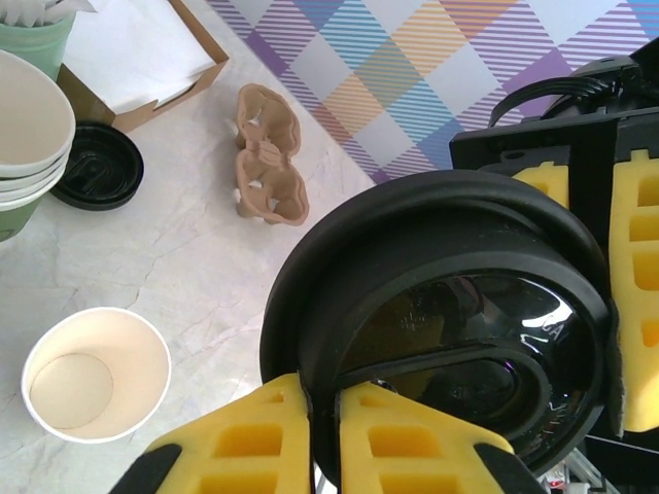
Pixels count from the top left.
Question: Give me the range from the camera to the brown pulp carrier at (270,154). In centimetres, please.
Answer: 54.6

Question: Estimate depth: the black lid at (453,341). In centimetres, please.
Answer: 8.6

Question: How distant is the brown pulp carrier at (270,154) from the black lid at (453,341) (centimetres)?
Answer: 49.3

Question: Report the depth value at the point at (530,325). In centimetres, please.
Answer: 8.6

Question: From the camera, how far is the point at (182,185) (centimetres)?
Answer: 49.0

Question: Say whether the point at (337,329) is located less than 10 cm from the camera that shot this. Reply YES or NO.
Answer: YES

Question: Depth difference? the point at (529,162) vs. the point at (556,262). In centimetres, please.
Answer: 4.4

